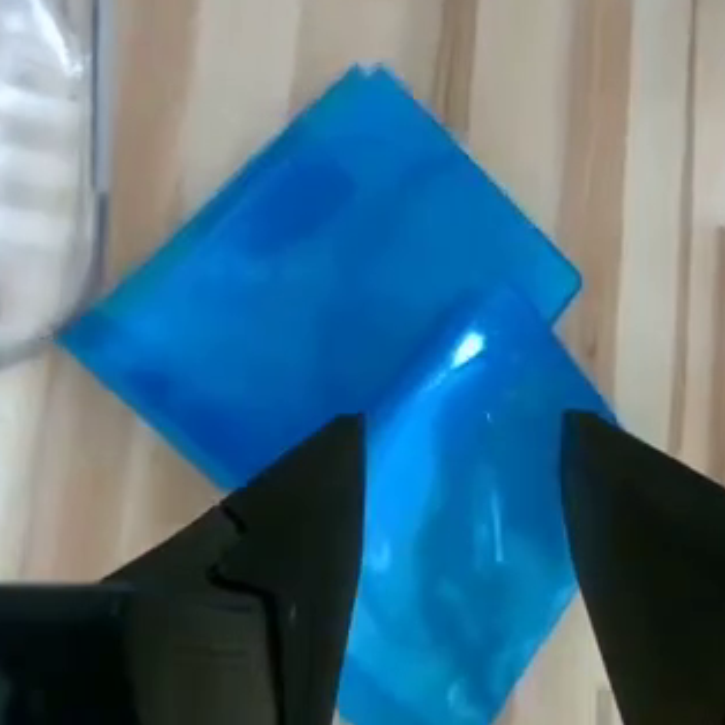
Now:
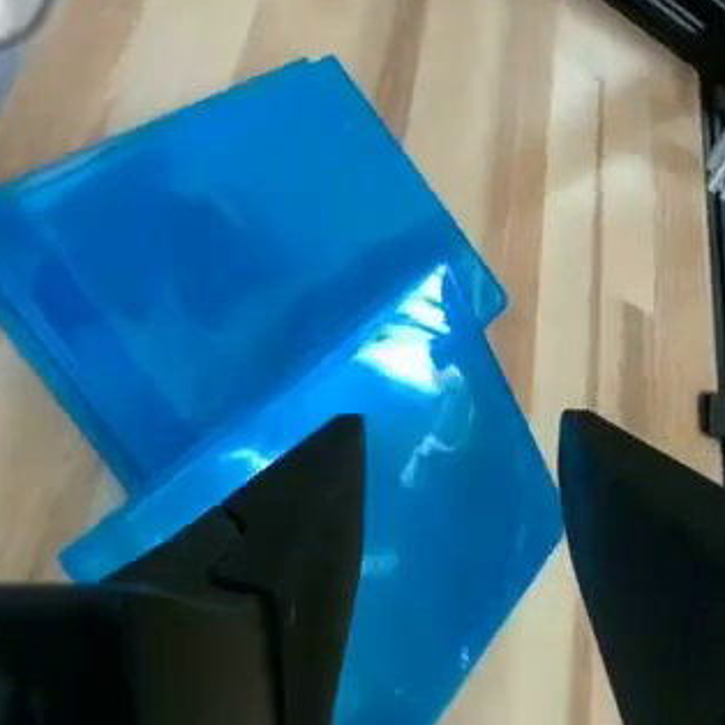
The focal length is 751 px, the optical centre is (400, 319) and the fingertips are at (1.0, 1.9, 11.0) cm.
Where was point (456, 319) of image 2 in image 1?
[521, 332]
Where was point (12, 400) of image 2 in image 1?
[157, 469]
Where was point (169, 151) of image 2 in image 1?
[240, 229]
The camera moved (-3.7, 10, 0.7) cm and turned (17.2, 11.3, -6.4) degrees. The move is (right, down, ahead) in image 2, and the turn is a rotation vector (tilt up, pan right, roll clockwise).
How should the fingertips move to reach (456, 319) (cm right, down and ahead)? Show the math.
In image 1: (521, 332)
Lens distortion: small
With the camera's turn undone = (521, 332) rotated by (-17.2, -11.3, 6.4) degrees = (358, 570)
Disparity in y = 570 − 319 = 251 px
Pixels from centre = 570 − 319 = 251 px
Depth = (focal length × move down − pixels from centre × move ahead) ÷ disparity = (751 × 10 − 251 × 0.7) ÷ 251 = (7510 − 175.7) ÷ 251 = 7334.3 ÷ 251 = 29.2 cm
Right of the camera = (x − centre x) × depth ÷ focal length = (456 − 400) × 29.2 ÷ 751 = 2.2 cm
Down from the camera = (y − centre y) × depth ÷ focal length = (319 − 319) × 29.2 ÷ 751 = 0.0 cm
Offset = (right, down, depth) − fingertips = (2.2, 0.0, 29.2) − (1.0, 1.9, 11.0) = (1.2, -1.9, 18.2) cm
Between the fingers? no
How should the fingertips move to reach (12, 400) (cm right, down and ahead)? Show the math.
In image 1: (157, 469)
Lens distortion: small
With the camera's turn undone = (157, 469) rotated by (-17.2, -11.3, 6.4) degrees = (-96, 711)
Disparity in y = 711 − 400 = 311 px
Pixels from centre = 711 − 319 = 392 px
Depth = (focal length × move down − pixels from centre × move ahead) ÷ disparity = (751 × 10 − 392 × 0.7) ÷ 311 = (7510 − 274.4) ÷ 311 = 7235.6 ÷ 311 = 23.3 cm
Right of the camera = (x − centre x) × depth ÷ focal length = (12 − 400) × 23.3 ÷ 751 = -12.0 cm
Down from the camera = (y − centre y) × depth ÷ focal length = (400 − 319) × 23.3 ÷ 751 = 2.5 cm
Offset = (right, down, depth) − fingertips = (-12.0, 2.5, 23.3) − (1.0, 1.9, 11.0) = (-13.0, 0.6, 12.3) cm
Between the fingers? no
